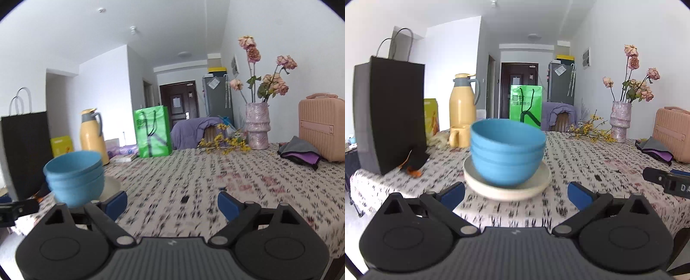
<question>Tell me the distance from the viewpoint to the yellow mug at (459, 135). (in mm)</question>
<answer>Approximately 599 mm</answer>
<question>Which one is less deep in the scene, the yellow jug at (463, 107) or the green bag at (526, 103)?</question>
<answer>The yellow jug</answer>
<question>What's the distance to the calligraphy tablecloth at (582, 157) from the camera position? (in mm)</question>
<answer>Approximately 557 mm</answer>
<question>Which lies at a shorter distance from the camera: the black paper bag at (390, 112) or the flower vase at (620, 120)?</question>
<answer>The black paper bag</answer>
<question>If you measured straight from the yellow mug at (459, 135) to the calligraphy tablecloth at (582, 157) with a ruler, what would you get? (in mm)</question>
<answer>Approximately 472 mm</answer>
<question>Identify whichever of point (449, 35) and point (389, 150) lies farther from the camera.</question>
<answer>Point (449, 35)</answer>
